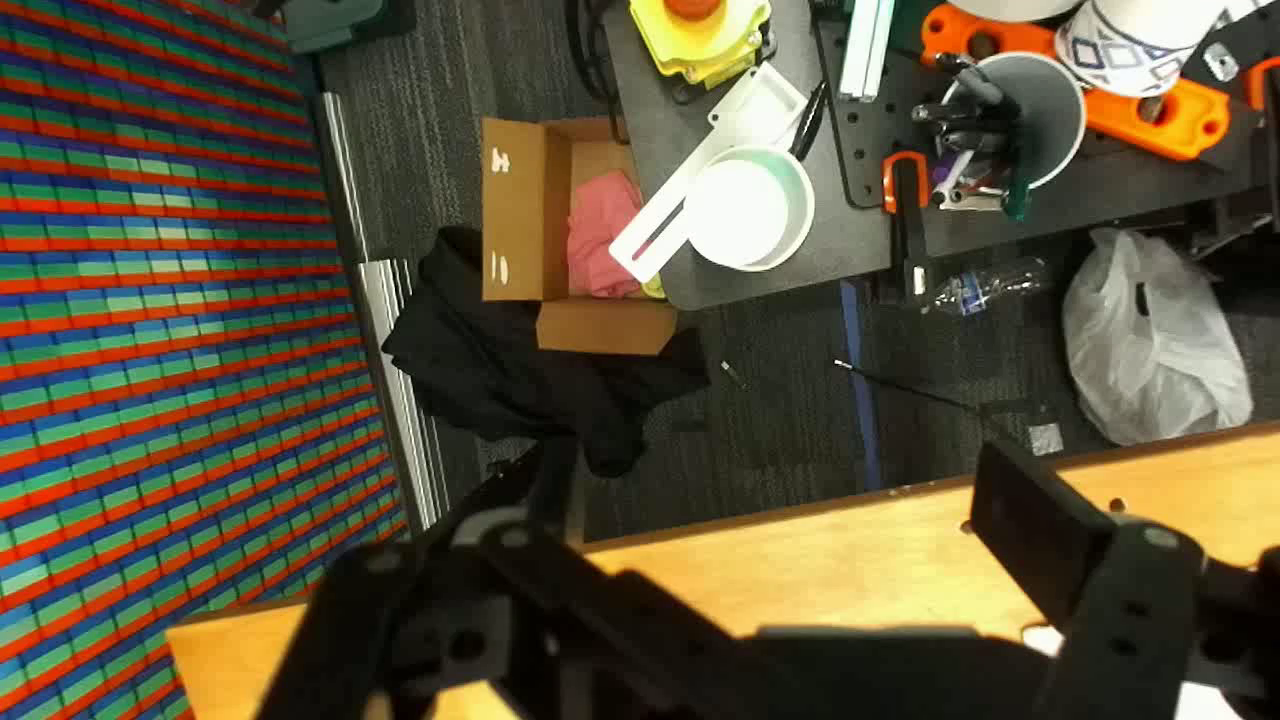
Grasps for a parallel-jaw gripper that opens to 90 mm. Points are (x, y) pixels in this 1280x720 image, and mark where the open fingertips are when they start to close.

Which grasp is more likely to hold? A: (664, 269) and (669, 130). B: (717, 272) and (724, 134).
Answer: B

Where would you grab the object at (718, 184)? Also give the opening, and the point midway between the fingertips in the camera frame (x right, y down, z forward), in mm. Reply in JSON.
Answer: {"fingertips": [[738, 273], [767, 140]], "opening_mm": 86, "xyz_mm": [71, -101, 475]}

